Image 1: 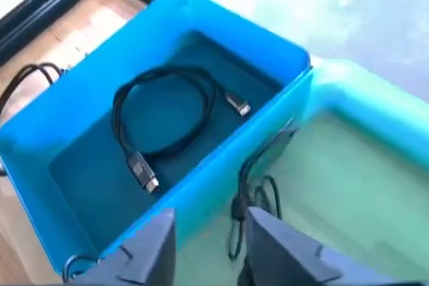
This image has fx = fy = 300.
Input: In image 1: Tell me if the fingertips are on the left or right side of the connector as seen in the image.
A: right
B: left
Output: A
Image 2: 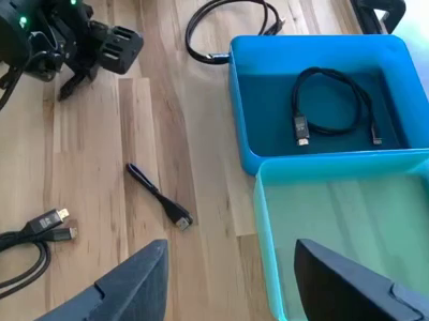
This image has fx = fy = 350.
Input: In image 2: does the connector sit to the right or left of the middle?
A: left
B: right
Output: A
